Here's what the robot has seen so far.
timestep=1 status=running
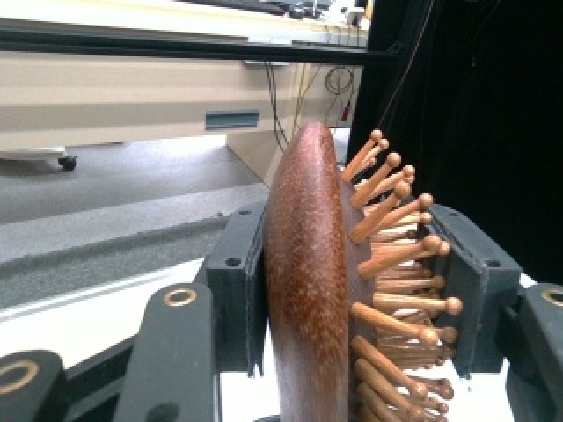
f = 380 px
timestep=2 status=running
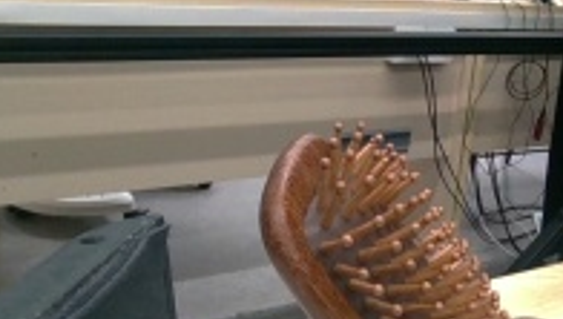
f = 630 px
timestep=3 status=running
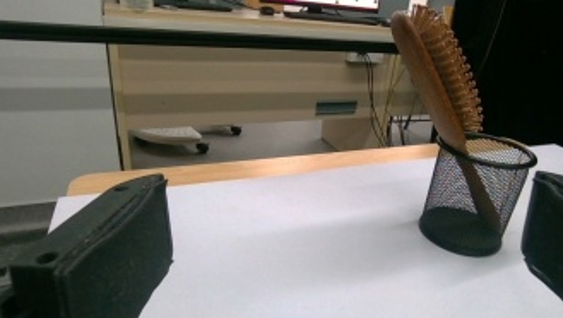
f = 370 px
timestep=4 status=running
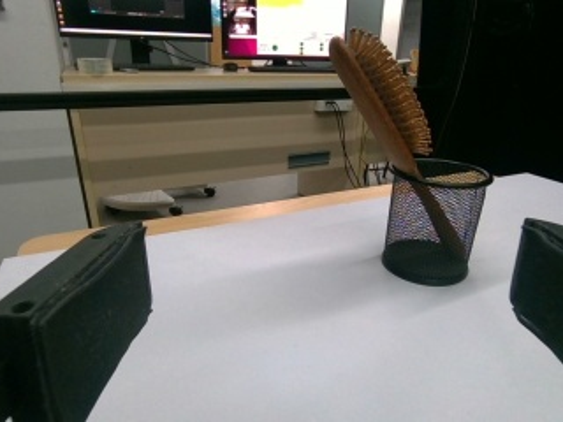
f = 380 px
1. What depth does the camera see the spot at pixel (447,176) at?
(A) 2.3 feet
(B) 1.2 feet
B
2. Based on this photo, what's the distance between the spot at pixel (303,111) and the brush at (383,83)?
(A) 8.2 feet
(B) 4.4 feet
B
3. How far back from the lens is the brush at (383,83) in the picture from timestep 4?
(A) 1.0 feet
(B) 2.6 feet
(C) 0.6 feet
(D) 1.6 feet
A
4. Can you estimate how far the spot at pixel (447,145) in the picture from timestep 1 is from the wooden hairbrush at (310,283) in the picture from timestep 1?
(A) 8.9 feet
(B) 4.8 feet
B
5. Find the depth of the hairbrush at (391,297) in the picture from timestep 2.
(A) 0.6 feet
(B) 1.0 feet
A
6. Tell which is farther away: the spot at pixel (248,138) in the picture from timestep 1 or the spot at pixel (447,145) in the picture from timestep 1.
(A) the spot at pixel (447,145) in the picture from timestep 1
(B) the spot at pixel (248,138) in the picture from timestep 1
B
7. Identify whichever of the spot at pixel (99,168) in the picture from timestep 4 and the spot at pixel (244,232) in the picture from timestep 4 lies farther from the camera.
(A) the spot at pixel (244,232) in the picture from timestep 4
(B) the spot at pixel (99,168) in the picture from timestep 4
B
